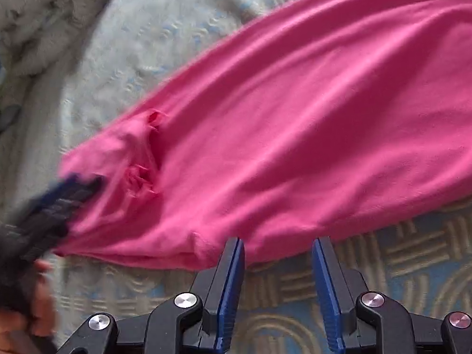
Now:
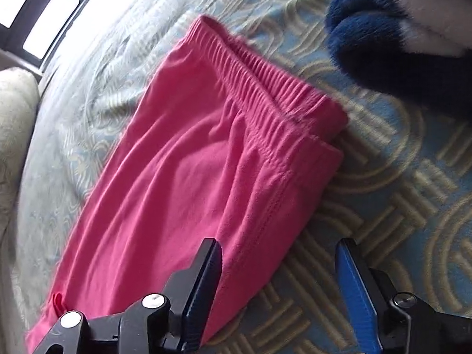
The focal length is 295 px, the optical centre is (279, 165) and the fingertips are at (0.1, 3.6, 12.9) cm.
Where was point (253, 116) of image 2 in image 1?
out of view
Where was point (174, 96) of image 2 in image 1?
out of view
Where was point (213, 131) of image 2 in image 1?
out of view
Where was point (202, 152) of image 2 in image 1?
out of view
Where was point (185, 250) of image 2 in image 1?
[451, 101]
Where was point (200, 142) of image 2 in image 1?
out of view
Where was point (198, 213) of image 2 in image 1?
out of view
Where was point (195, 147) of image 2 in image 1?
out of view
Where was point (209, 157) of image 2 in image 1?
out of view
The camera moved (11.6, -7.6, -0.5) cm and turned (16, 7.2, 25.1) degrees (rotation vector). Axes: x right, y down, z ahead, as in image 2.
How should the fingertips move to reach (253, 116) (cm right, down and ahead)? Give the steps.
Match in image 1: out of view, so can't triangulate
Depth by eye: about 14.6 cm
Right of the camera = (x - centre x) * depth / focal length = (253 - 279) * 14.6 / 295 = -1.3 cm
Down from the camera = (y - centre y) * depth / focal length = (116 - 165) * 14.6 / 295 = -2.4 cm
From the fingertips = (right, down, depth) - fingertips = (-1.3, -2.4, 14.6) - (0.1, 3.6, 12.9) = (-1.4, -6.0, 1.7) cm
Would closing now pinch that exact spot? no
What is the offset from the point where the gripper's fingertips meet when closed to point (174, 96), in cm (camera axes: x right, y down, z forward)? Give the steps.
Match in image 1: out of view, so can't triangulate
Depth by eye: about 19.6 cm
Right of the camera: about -7.5 cm
Down from the camera: about -4.9 cm
From the fingertips = (right, down, depth) - fingertips = (-7.5, -4.9, 19.6) - (0.1, 3.6, 12.9) = (-7.6, -8.5, 6.7) cm
Would closing now pinch that exact spot? no
